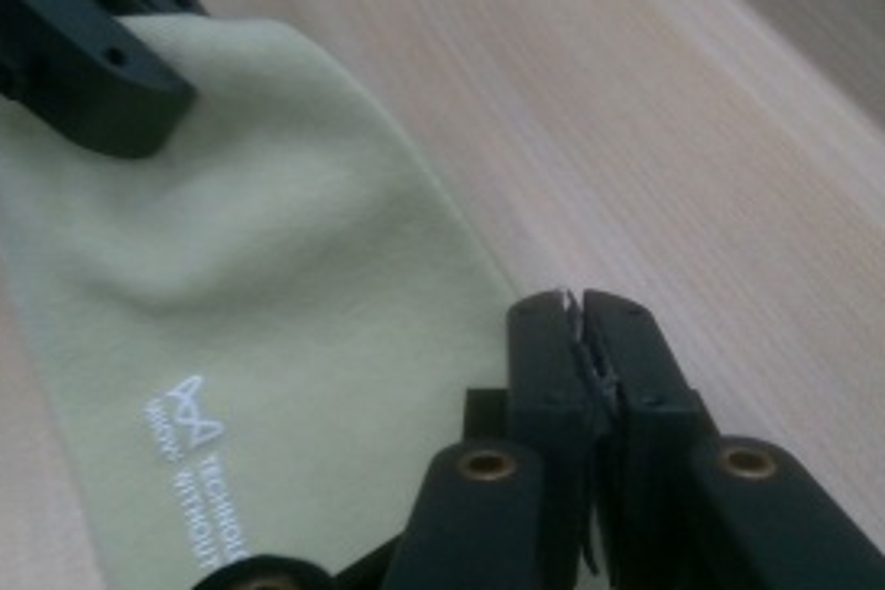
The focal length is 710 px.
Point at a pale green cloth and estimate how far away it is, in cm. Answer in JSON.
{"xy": [264, 293], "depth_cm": 11.4}
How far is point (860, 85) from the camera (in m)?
0.162
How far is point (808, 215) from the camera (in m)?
0.144
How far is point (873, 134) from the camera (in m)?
0.154
